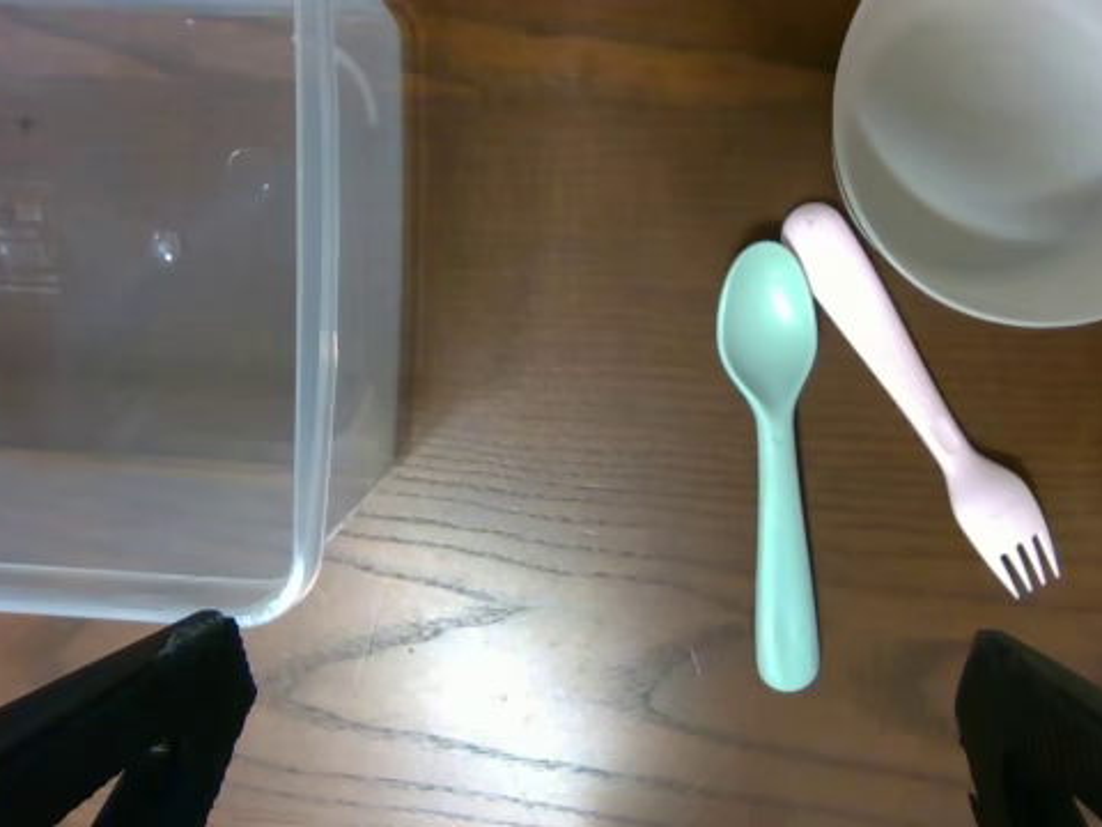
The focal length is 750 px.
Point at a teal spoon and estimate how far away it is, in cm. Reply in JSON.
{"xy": [765, 313], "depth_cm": 25.2}
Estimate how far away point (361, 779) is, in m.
0.295
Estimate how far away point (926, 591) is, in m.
0.268
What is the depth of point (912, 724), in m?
0.276
